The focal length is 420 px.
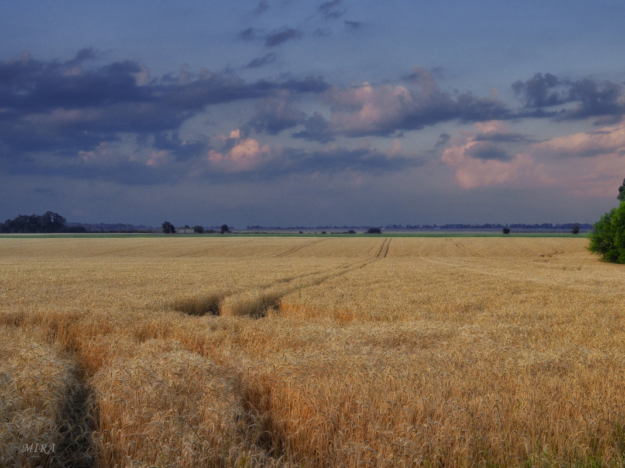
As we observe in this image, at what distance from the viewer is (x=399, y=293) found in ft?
56.5

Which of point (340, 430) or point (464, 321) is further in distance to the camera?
point (464, 321)

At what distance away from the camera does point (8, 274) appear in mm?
24083

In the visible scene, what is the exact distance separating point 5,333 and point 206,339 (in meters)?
4.74

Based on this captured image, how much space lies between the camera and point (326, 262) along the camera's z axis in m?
42.2

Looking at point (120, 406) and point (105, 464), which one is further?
point (120, 406)

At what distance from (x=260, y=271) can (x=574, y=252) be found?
53.8 m

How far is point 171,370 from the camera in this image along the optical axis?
6.25 meters

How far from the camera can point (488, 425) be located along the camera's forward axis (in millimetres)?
4791

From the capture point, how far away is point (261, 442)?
502 cm

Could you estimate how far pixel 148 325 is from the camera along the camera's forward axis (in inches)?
419

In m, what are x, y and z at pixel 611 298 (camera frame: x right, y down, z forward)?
(11.53, 2.51, 16.12)

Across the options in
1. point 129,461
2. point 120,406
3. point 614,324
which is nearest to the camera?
point 129,461

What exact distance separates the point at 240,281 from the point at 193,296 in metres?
5.27

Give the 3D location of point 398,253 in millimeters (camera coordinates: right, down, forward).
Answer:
(12743, 2989, 62205)

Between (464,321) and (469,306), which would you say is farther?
(469,306)

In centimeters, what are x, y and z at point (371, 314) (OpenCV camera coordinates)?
(181, 250, 1289)

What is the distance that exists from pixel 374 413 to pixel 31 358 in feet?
19.2

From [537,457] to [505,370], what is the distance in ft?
8.85

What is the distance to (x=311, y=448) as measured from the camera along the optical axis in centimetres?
455

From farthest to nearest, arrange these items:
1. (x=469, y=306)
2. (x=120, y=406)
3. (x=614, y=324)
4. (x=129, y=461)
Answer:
(x=469, y=306) → (x=614, y=324) → (x=120, y=406) → (x=129, y=461)

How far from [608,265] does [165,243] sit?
67.0 metres

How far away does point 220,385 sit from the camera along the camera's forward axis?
580 centimetres
